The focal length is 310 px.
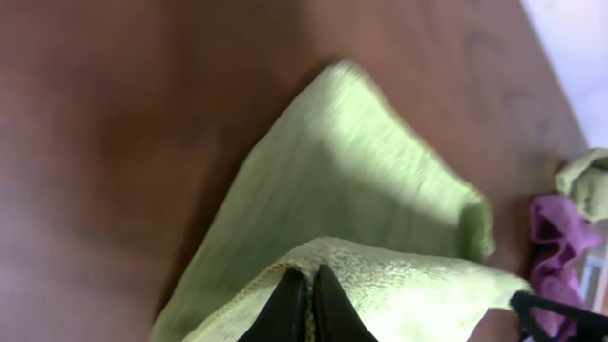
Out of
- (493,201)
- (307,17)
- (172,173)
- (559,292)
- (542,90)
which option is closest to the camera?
(172,173)

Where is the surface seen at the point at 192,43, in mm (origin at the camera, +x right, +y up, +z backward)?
(-50, 57, -140)

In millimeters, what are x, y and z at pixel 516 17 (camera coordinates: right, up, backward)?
(241, 173, -345)

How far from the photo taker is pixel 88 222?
12.4 centimetres

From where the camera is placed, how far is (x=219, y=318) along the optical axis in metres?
0.122

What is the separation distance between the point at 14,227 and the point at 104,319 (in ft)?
0.169

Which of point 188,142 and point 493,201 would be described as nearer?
point 188,142

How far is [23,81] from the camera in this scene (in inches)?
4.24

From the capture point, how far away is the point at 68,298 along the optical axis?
4.87 inches

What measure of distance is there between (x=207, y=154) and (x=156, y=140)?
2.4 centimetres

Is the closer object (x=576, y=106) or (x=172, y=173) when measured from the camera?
(x=172, y=173)

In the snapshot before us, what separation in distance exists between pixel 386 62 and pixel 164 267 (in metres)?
0.190

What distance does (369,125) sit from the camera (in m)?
0.210

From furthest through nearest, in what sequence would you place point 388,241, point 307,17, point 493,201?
1. point 493,201
2. point 388,241
3. point 307,17

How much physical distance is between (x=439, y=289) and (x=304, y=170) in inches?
4.49

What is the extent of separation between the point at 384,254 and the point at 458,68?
210 mm

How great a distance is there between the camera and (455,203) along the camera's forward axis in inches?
11.54

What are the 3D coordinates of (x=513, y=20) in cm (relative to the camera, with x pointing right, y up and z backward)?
(23.3, 16.8, -34.0)

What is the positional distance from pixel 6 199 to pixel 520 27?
0.468 meters

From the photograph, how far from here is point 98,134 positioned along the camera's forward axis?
12.3 centimetres

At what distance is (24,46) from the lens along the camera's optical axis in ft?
0.350

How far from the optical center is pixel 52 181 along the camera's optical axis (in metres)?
0.116

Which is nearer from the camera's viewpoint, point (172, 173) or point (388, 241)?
point (172, 173)
